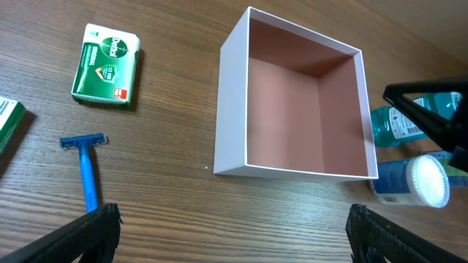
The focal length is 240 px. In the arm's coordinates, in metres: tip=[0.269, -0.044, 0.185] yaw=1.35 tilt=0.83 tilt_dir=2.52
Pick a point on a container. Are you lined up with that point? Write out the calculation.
Container: at (412, 183)
Spot straight below the gripper: (163, 206)
Error right in the picture ≈ 0.349 m
Error up in the picture ≈ 0.034 m
Picture right, in the arm's axes = (cos(yaw), sin(yaw)) = (cos(1.35), sin(1.35)) = (0.219, 0.976)
Picture up, in the arm's axes = (-sin(yaw), cos(yaw)) = (-0.976, 0.219)
Move = error right * picture right + error up * picture up = 0.349 * (0.219, 0.976) + 0.034 * (-0.976, 0.219) = (0.043, 0.348) m
Target = tip + move = (0.269, -0.044) + (0.043, 0.348) = (0.312, 0.304) m
Length of the move = sqrt(0.043^2 + 0.348^2) = 0.351 m
Lined up (within 0.02 m)? 0.351 >= 0.02, so no
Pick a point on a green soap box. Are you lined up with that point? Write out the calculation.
Green soap box: at (12, 108)
Spot straight below the gripper: (163, 206)
Error right in the picture ≈ -0.147 m
Error up in the picture ≈ 0.085 m
Picture right, in the arm's axes = (cos(yaw), sin(yaw)) = (cos(1.35), sin(1.35)) = (0.219, 0.976)
Picture up, in the arm's axes = (-sin(yaw), cos(yaw)) = (-0.976, 0.219)
Move = error right * picture right + error up * picture up = -0.147 * (0.219, 0.976) + 0.085 * (-0.976, 0.219) = (-0.115, -0.125) m
Target = tip + move = (0.269, -0.044) + (-0.115, -0.125) = (0.154, -0.169) m
Length of the move = sqrt((-0.115)^2 + (-0.125)^2) = 0.170 m
Lined up (within 0.02 m)? 0.170 >= 0.02, so no
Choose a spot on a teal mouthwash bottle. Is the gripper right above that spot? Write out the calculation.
Teal mouthwash bottle: at (395, 131)
Spot straight below the gripper: (163, 206)
Error right in the picture ≈ 0.382 m
Error up in the picture ≈ 0.129 m
Picture right, in the arm's axes = (cos(yaw), sin(yaw)) = (cos(1.35), sin(1.35)) = (0.219, 0.976)
Picture up, in the arm's axes = (-sin(yaw), cos(yaw)) = (-0.976, 0.219)
Move = error right * picture right + error up * picture up = 0.382 * (0.219, 0.976) + 0.129 * (-0.976, 0.219) = (-0.042, 0.401) m
Target = tip + move = (0.269, -0.044) + (-0.042, 0.401) = (0.227, 0.357) m
Length of the move = sqrt((-0.042)^2 + 0.401^2) = 0.403 m
Lined up (within 0.02 m)? 0.403 >= 0.02, so no
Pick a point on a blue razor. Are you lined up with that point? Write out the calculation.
Blue razor: at (83, 142)
Spot straight below the gripper: (163, 206)
Error right in the picture ≈ -0.088 m
Error up in the picture ≈ 0.062 m
Picture right, in the arm's axes = (cos(yaw), sin(yaw)) = (cos(1.35), sin(1.35)) = (0.219, 0.976)
Picture up, in the arm's axes = (-sin(yaw), cos(yaw)) = (-0.976, 0.219)
Move = error right * picture right + error up * picture up = -0.088 * (0.219, 0.976) + 0.062 * (-0.976, 0.219) = (-0.080, -0.072) m
Target = tip + move = (0.269, -0.044) + (-0.080, -0.072) = (0.189, -0.116) m
Length of the move = sqrt((-0.080)^2 + (-0.072)^2) = 0.108 m
Lined up (within 0.02 m)? 0.108 >= 0.02, so no
